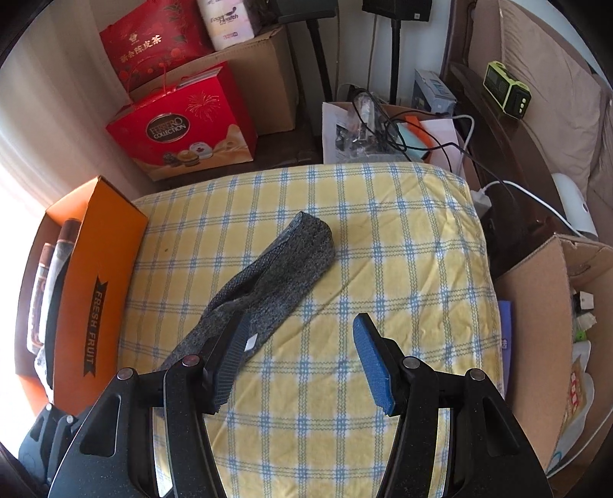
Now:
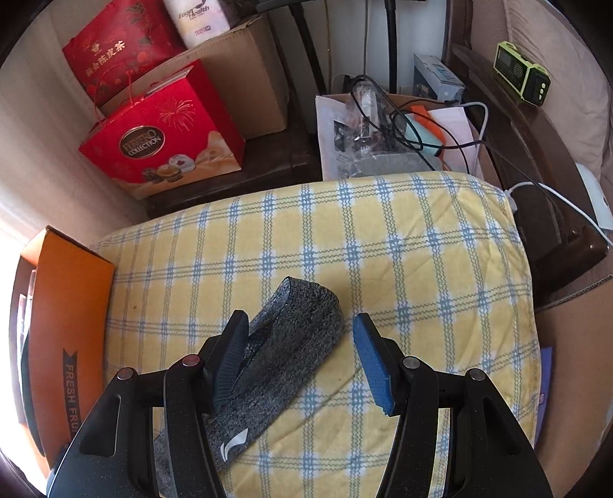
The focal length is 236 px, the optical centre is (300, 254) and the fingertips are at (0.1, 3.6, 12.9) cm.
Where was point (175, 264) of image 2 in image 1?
[207, 215]
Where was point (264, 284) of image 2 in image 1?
[279, 227]
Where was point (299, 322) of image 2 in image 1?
[305, 242]
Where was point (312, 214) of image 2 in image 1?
[315, 184]
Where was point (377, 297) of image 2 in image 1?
[358, 238]
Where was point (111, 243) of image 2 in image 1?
[145, 203]
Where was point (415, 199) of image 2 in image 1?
[390, 178]
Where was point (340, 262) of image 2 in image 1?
[333, 215]
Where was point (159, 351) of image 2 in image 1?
[186, 281]
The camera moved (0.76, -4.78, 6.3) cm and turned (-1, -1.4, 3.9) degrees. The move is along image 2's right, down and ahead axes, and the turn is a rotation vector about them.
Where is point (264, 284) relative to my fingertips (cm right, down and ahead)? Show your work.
Match in image 1: (279, 227)
Lens distortion: small
Corrected for the turn = (279, 227) rotated by (1, 1.4, -3.9) degrees = (283, 224)
Disparity in y = 224 - 284 = -60 px
Pixels from centre = 224 - 254 = -30 px
Depth = (focal length × move down - pixels from centre × move ahead) / disparity = (236 × (-4.78) - (-30) × 6.3) / (-60) = (-1128.08 - (-189)) / (-60) = -939.08 / (-60) = 15.7 cm
Right of the camera = (x - centre x) × depth / focal length = (264 - 300) × 15.7 / 236 = -2.4 cm
Down from the camera = (y - centre y) × depth / focal length = (284 - 254) × 15.7 / 236 = 2.0 cm
From the fingertips = (right, down, depth) - fingertips = (-2.4, 2.0, 15.7) - (0.1, 3.6, 12.9) = (-2.5, -1.6, 2.8) cm
Is that point where the fingertips would close? no
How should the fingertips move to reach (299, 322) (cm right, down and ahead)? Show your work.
Match in image 1: (305, 242)
Lens distortion: small
Corrected for the turn = (305, 242) rotated by (1, 1.4, -3.9) degrees = (310, 237)
Disparity in y = 237 - 322 = -85 px
Pixels from centre = 237 - 254 = -17 px
Depth = (focal length × move down - pixels from centre × move ahead) / disparity = (236 × (-4.78) - (-17) × 6.3) / (-85) = (-1128.08 - (-107.1)) / (-85) = -1020.98 / (-85) = 12.0 cm
Right of the camera ≈ -0.1 cm
Down from the camera ≈ 3.6 cm
From the fingertips = (right, down, depth) - fingertips = (-0.1, 3.6, 12.0) - (0.1, 3.6, 12.9) = (-0.2, 0.0, -0.9) cm
Is that point where the fingertips would close? yes
